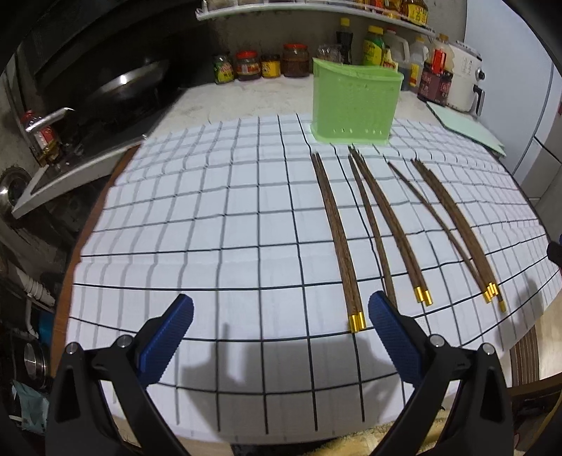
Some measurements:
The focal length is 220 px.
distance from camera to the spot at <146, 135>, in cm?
40.5 centimetres
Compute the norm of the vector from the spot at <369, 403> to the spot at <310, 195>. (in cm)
23.3 centimetres
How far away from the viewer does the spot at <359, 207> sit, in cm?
24.6 centimetres
